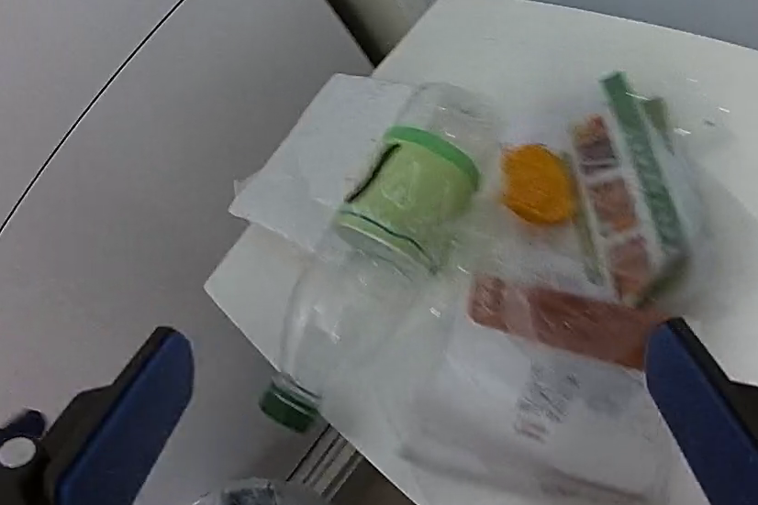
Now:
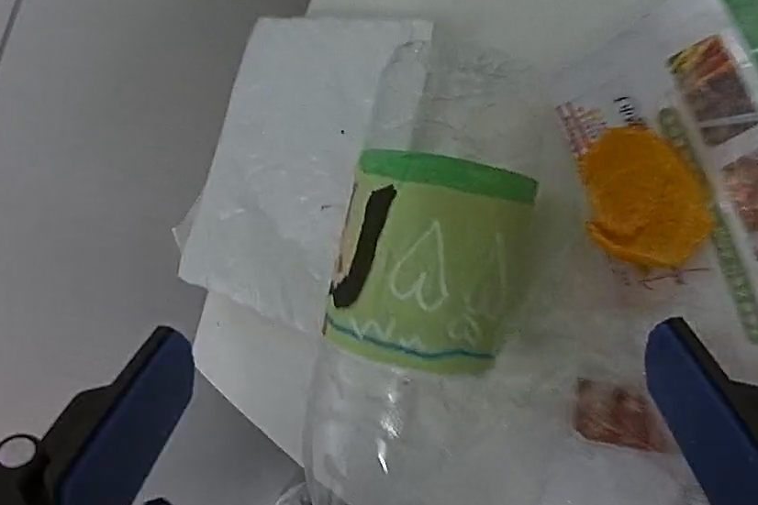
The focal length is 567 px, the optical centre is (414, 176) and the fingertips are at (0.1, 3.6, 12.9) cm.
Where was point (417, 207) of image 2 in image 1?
[409, 154]
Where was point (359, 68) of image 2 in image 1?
[393, 107]
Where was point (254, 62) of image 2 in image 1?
[324, 96]
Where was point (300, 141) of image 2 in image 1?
[342, 142]
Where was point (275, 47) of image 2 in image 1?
[342, 89]
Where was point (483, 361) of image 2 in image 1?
[421, 253]
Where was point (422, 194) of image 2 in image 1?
[414, 148]
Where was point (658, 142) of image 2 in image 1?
[550, 158]
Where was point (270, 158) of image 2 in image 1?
[318, 149]
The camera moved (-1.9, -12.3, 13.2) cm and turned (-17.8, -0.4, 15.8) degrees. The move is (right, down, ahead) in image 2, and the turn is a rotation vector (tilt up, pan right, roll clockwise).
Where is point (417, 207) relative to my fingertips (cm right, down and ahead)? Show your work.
Same point in image 1: (409, 154)
Lens distortion: small
With the camera's turn undone = (409, 154) rotated by (17.8, 0.4, -15.8) degrees = (381, -26)
Parallax in y = -26 - 207 = -233 px
Pixels from centre = -26 - 176 = -202 px
Depth = (focal length * move down - pixels from centre * move ahead) / parallax = (567 * (-12.3) - (-202) * 13.2) / (-233) = (-6974.1 - (-2666.4)) / (-233) = -4307.7 / (-233) = 18.5 cm
Right of the camera = (x - centre x) * depth / focal length = (417 - 414) * 18.5 / 567 = 0.1 cm
Down from the camera = (y - centre y) * depth / focal length = (207 - 176) * 18.5 / 567 = 1.0 cm
From the fingertips = (right, down, depth) - fingertips = (0.1, 1.0, 18.5) - (0.1, 3.6, 12.9) = (0.0, -2.6, 5.6) cm
Between the fingers? no
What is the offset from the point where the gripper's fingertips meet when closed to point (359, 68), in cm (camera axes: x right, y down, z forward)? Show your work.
Same point in image 1: (393, 107)
Lens distortion: small
With the camera's turn undone = (393, 107) rotated by (17.8, 0.4, -15.8) degrees = (350, -74)
Parallax in y = -74 - 68 = -142 px
Pixels from centre = -74 - 176 = -250 px
Depth = (focal length * move down - pixels from centre * move ahead) / parallax = (567 * (-12.3) - (-250) * 13.2) / (-142) = (-6974.1 - (-3300)) / (-142) = -3674.1 / (-142) = 25.9 cm
Right of the camera = (x - centre x) * depth / focal length = (359 - 414) * 25.9 / 567 = -2.5 cm
Down from the camera = (y - centre y) * depth / focal length = (68 - 176) * 25.9 / 567 = -4.9 cm
From the fingertips = (right, down, depth) - fingertips = (-2.5, -4.9, 25.9) - (0.1, 3.6, 12.9) = (-2.6, -8.5, 13.0) cm
Between the fingers? no
